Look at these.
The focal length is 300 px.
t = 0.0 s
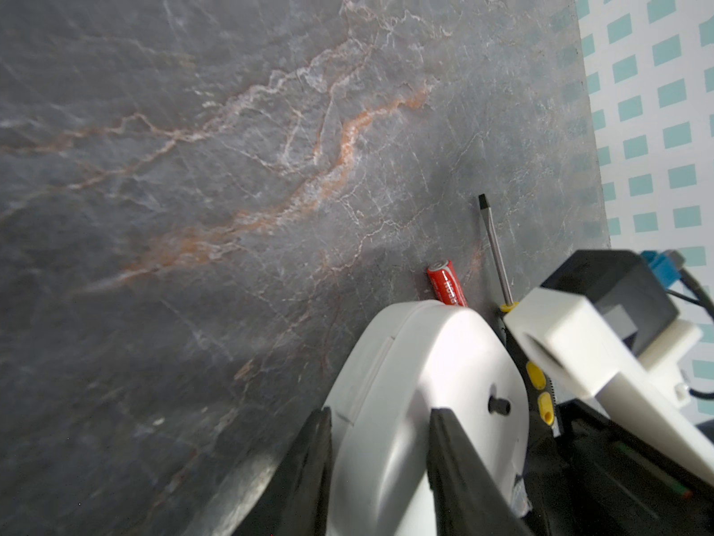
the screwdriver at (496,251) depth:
197 mm.
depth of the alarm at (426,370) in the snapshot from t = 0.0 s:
100 mm.
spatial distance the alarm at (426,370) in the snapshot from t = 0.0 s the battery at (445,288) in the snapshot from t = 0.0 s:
63 mm.
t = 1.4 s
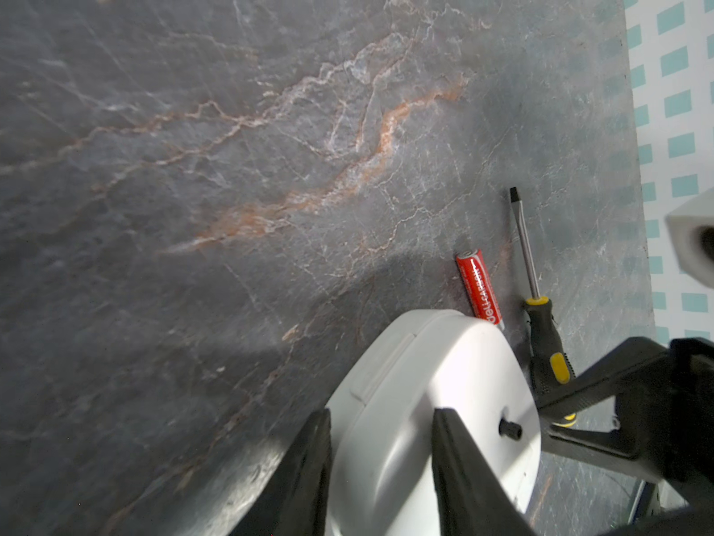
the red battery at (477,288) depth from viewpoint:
163 mm.
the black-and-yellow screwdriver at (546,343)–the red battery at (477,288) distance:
78 mm.
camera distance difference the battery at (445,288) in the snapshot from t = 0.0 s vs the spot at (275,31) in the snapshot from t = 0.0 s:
41 mm.
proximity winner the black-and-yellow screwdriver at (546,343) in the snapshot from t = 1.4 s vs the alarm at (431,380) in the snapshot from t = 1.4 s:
The alarm.
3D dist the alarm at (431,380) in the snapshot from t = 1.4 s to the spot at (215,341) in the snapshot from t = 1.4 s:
71 mm.
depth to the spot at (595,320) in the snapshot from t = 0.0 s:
100 mm.
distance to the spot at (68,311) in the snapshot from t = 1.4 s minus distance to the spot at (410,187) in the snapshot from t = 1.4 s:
-67 mm.
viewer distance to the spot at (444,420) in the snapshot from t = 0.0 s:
86 mm.
